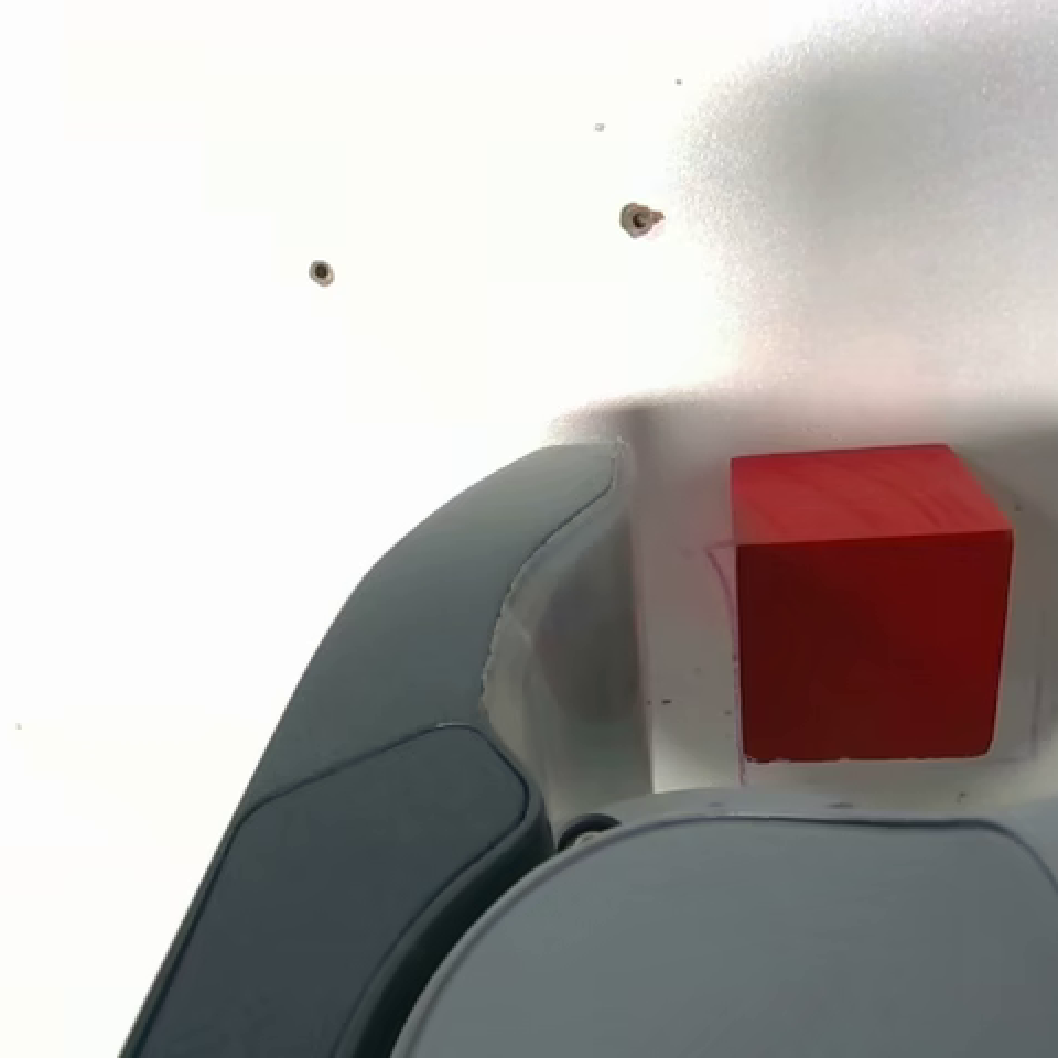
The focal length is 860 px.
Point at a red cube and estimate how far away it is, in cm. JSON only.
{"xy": [871, 600], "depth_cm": 12.8}
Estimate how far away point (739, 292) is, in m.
0.15
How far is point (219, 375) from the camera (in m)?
0.16
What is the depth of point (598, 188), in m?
0.14
